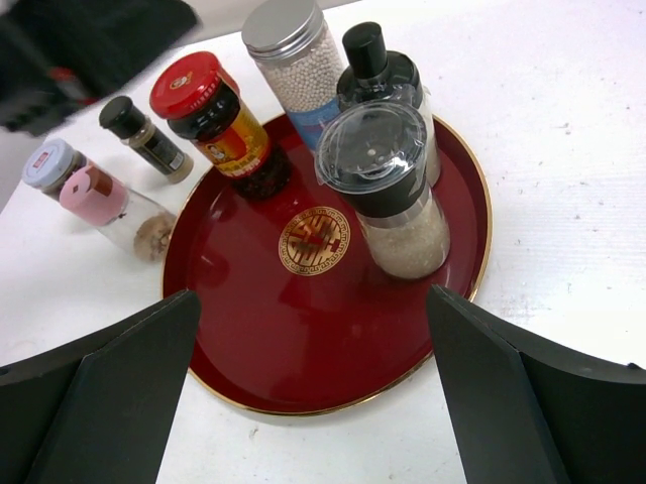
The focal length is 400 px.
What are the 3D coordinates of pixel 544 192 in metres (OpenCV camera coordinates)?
(0.171, -0.042, 0.306)

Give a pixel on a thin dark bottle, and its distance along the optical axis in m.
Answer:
(146, 136), 0.423 m

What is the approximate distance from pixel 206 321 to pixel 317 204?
0.493ft

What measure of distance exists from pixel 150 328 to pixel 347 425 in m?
0.215

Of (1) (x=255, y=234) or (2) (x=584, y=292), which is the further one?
(1) (x=255, y=234)

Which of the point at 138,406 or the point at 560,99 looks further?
the point at 560,99

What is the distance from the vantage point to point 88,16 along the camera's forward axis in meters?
0.167

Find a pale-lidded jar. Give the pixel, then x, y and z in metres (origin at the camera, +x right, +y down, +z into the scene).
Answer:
[48,165], at (-0.297, -0.086, 0.422)

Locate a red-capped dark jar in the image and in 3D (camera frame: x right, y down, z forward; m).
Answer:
(203,106), at (-0.093, -0.107, 0.304)

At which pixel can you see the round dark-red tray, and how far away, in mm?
(303,333), 324 mm

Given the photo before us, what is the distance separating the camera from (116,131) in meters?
0.404

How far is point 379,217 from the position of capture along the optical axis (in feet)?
0.773

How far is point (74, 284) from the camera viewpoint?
468 mm

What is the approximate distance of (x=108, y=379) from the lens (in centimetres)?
8.7

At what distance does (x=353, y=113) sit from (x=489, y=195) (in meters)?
0.131

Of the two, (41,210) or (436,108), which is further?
(41,210)

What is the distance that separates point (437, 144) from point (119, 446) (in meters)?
0.329

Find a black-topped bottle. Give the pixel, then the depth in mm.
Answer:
(377, 64), 246 mm

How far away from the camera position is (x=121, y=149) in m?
0.562

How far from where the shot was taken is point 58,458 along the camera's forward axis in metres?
0.071

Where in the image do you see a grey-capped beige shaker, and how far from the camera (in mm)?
(388, 188), 201 mm

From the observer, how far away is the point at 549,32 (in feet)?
1.222

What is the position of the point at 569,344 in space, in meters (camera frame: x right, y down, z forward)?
(0.159, 0.064, 0.254)
